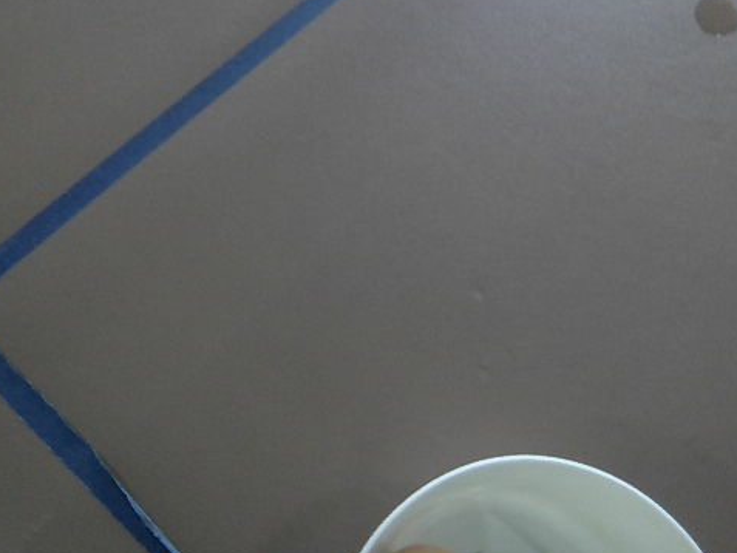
Input: 23 inches — is the surface at column 428, row 37 closer than that to the camera?
Output: yes
Input: What's the 3D distance the surface at column 439, row 425 to the surface at column 180, row 283 (inches)? Round it.
Output: That's roughly 4 inches.
Input: Is the surface at column 180, row 283 more than 20 inches from where the picture was taken?
Output: no
Input: What's the range from the camera to the surface at column 734, row 424 (inches)? Round it.
Output: Approximately 11 inches.
Input: How far is the surface at column 74, row 464 away from the surface at column 368, row 305 (inches)? Round it.
Output: Just about 5 inches.
Input: Quick one: depth of the surface at column 368, row 305 (inches)? Round it.
Output: I'd say 11 inches.
Input: How far are the surface at column 428, row 37 and the surface at column 196, row 354 from each other (inches)? Round it.
Output: My estimate is 7 inches.
